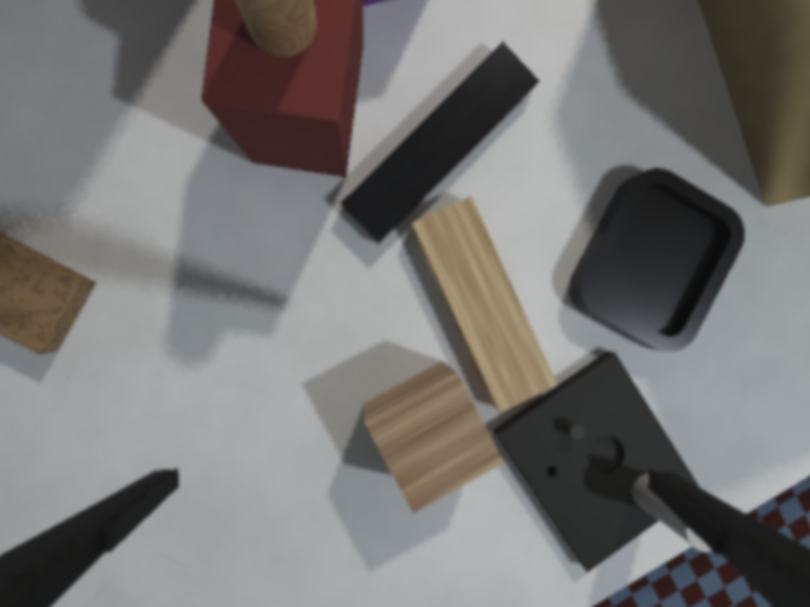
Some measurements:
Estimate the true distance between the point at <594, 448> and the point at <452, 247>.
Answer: 12.4 cm
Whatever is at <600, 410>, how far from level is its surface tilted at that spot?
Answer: 0°
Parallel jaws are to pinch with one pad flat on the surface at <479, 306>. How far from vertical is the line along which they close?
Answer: 0°
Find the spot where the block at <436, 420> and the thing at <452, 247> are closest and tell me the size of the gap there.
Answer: 1.2 cm
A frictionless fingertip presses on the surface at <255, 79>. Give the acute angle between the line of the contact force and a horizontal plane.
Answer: 90°
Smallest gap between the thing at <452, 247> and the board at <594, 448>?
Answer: 0.5 cm
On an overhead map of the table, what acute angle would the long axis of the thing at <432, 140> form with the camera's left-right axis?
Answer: 45°
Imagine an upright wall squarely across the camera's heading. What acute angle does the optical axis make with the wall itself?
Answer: 4°
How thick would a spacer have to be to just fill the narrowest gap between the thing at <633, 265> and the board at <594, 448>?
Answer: 1.0 cm
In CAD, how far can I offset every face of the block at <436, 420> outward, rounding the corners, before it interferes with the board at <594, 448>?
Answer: 0.6 cm
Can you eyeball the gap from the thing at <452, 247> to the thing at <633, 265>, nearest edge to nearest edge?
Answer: 2.8 cm
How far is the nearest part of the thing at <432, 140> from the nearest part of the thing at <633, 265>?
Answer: 6.4 cm
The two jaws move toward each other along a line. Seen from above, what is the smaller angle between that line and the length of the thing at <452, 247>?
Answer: 65°
